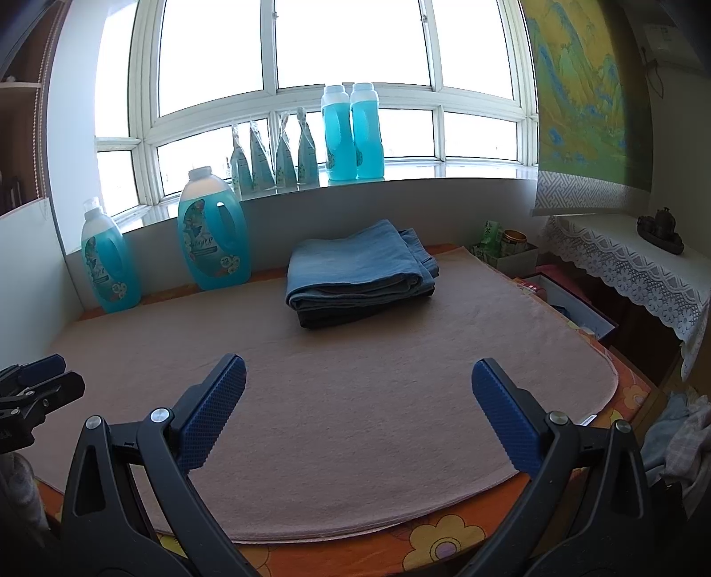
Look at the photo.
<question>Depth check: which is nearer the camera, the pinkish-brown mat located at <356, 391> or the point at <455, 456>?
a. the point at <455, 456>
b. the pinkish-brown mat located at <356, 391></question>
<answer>a.</answer>
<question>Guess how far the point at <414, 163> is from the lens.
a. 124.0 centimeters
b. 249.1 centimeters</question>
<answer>a.</answer>
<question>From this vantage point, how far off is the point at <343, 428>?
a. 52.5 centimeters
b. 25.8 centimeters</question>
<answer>b.</answer>
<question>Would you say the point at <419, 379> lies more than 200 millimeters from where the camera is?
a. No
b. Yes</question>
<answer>b.</answer>
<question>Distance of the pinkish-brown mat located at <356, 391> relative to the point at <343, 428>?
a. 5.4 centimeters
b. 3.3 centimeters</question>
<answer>a.</answer>
